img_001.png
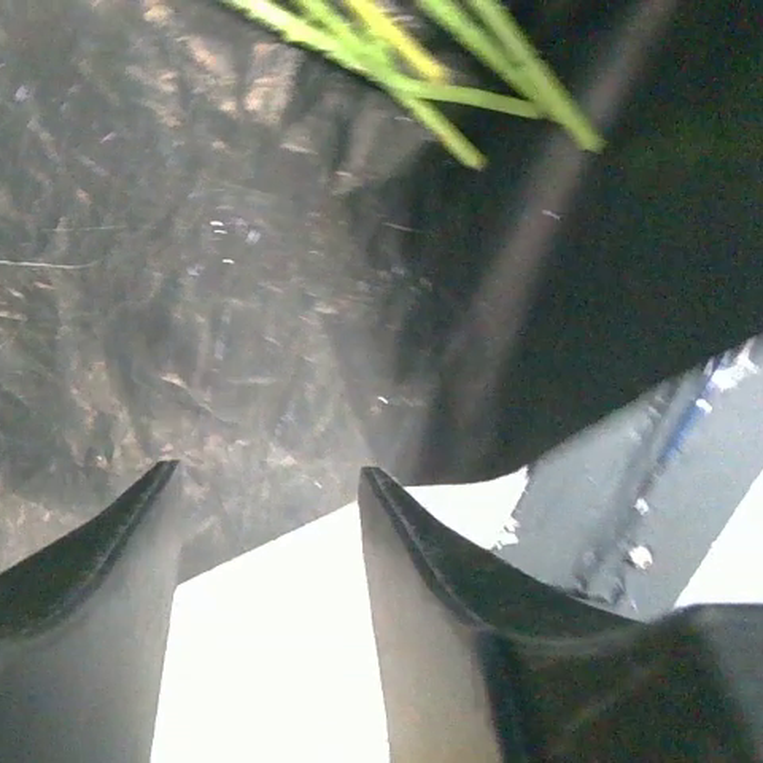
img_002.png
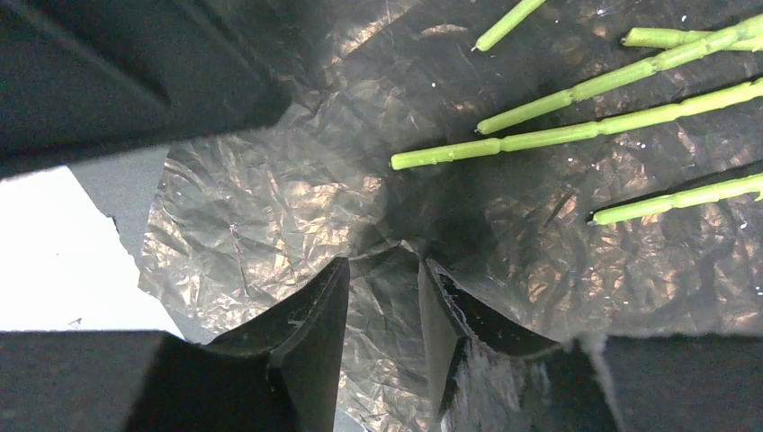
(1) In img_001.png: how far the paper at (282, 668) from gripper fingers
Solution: Roughly 0.212 m.
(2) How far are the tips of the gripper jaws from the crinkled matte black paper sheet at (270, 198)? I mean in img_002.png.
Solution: Around 0.055 m to the crinkled matte black paper sheet at (270, 198).
